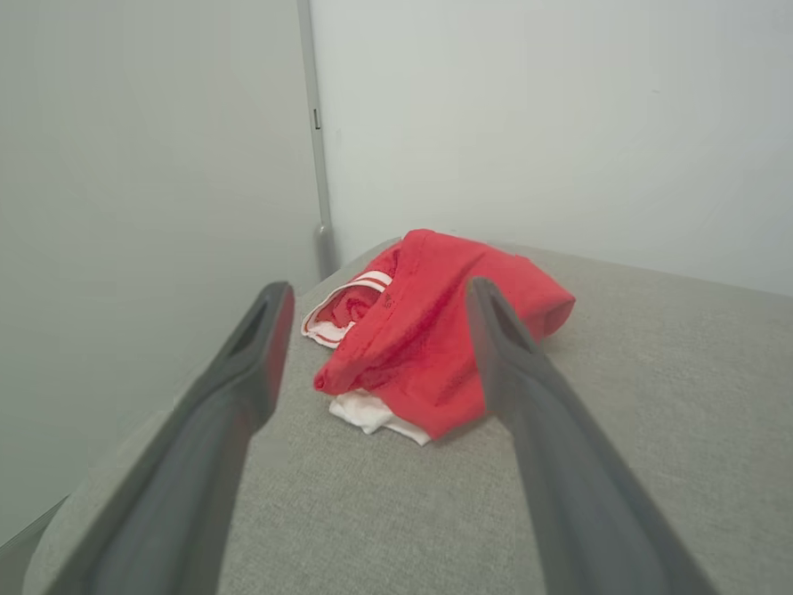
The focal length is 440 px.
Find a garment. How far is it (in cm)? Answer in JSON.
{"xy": [429, 338], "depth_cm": 30.2}
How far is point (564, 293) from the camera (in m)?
0.305
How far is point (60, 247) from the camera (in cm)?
48.1
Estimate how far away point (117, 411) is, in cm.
57.9
